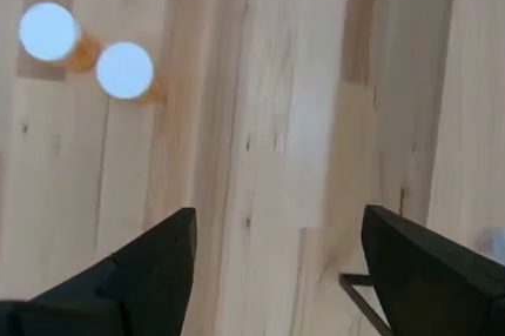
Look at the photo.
Can I get the width of the white cap at x=48, y=27? Roughly is fine. Reply in plain English.
Around 2in, I'd say.
the depth at the white cap at x=48, y=27? Roughly is fine. Reply in plain English.
12in or so.
